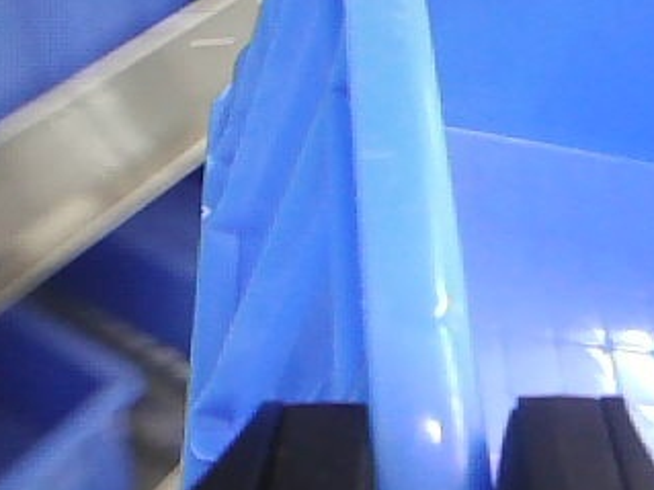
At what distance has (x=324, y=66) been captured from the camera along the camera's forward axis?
171 millimetres

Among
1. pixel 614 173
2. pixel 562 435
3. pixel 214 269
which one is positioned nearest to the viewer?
pixel 562 435

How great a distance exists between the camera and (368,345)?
11.3cm

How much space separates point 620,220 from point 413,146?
273 mm

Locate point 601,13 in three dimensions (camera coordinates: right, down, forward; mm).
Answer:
(92, -78, 330)

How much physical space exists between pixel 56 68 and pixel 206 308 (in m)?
0.27

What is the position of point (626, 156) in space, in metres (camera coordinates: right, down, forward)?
(0.119, -0.035, 0.394)

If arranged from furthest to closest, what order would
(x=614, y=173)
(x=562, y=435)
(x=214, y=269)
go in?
1. (x=614, y=173)
2. (x=214, y=269)
3. (x=562, y=435)

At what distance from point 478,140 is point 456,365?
0.28m

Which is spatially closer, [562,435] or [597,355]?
[562,435]

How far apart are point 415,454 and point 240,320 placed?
0.328 ft

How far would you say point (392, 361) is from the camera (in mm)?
111

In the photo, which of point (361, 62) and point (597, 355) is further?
point (597, 355)

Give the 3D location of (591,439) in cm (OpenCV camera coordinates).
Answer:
(2.5, 1.8, 9.5)

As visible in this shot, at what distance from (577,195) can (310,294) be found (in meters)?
0.23

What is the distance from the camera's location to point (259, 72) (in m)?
0.27

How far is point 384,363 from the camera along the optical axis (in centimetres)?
11.1

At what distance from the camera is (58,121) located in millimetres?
511

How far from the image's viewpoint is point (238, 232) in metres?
0.26

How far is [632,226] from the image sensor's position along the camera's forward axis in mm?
375

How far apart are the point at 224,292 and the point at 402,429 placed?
161 mm

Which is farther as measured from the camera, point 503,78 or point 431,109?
point 503,78

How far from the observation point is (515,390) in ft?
1.08
